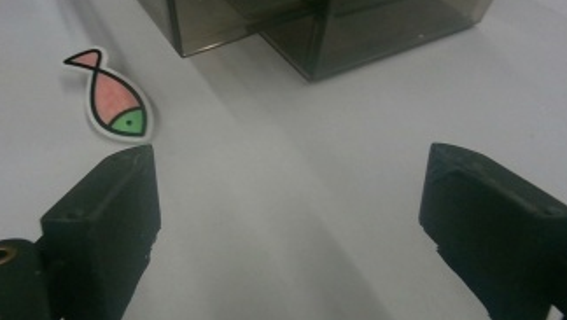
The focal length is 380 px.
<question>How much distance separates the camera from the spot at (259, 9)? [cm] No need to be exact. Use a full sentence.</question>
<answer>The z-distance from the camera to the spot at (259, 9) is 15 cm.</answer>
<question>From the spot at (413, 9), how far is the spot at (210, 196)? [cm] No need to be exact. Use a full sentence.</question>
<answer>A straight line from the spot at (413, 9) to the spot at (210, 196) would be 14 cm long.</answer>
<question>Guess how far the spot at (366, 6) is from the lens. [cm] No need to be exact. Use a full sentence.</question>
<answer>Looking through the camera, the spot at (366, 6) is about 17 cm away.</answer>
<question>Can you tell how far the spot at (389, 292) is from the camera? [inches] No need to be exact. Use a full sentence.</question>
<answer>The spot at (389, 292) has a depth from the camera of 5 in.</answer>
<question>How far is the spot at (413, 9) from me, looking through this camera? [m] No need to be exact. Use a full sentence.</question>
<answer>Relative to the camera, the spot at (413, 9) sits at a depth of 0.20 m.</answer>
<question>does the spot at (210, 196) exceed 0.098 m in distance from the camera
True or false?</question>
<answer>true</answer>
